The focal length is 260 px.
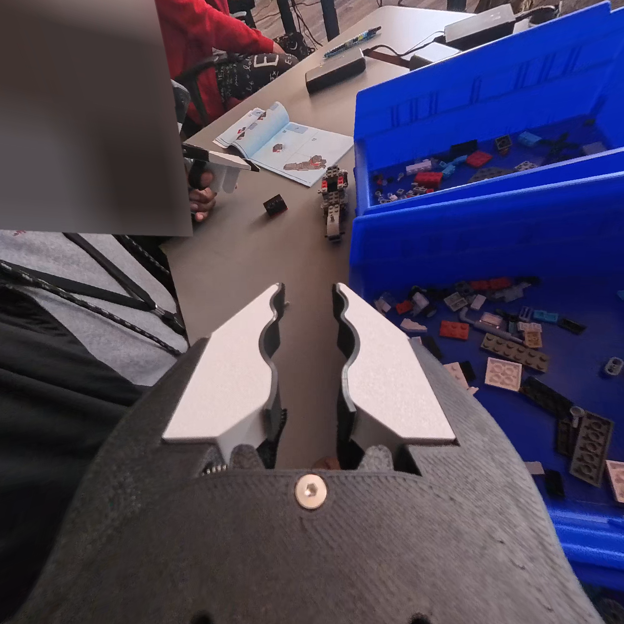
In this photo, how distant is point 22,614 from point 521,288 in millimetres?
324

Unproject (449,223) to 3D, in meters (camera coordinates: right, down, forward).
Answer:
(0.113, -0.072, 0.215)

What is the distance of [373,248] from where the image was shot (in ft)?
0.82

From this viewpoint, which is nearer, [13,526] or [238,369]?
[238,369]

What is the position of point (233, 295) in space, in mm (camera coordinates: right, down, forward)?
(-115, -24, 383)

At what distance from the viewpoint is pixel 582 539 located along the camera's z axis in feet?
0.38

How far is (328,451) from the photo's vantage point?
9.72 inches

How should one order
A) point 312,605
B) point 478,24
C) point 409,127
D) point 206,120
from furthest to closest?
1. point 206,120
2. point 478,24
3. point 409,127
4. point 312,605

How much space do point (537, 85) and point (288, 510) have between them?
477 mm

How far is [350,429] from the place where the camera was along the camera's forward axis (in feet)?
0.24

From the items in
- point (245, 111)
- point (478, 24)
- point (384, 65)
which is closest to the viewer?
point (478, 24)

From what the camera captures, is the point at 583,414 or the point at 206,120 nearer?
the point at 583,414

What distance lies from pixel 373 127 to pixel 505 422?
37.6 cm

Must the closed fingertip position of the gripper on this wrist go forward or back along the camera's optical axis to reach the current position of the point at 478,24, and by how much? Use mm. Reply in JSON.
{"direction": "forward", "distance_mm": 298}

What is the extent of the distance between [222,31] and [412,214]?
4.897 feet

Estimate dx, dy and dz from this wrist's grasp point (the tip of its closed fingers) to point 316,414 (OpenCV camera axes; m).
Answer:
(0.006, 0.119, 0.113)

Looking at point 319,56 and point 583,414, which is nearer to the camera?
point 583,414

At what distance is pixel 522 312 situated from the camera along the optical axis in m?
0.24

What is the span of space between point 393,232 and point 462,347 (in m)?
0.13

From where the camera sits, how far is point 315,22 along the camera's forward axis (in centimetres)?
319.8

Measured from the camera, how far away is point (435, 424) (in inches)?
2.65

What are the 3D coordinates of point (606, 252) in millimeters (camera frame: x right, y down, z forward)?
(245, -50, 218)

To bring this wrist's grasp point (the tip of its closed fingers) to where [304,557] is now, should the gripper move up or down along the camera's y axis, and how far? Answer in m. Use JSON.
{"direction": "down", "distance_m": 0.055}

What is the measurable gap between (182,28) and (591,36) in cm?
147.0

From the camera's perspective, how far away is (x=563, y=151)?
304 millimetres

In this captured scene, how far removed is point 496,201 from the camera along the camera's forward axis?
7.61 inches

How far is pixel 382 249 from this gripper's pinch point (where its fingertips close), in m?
0.12
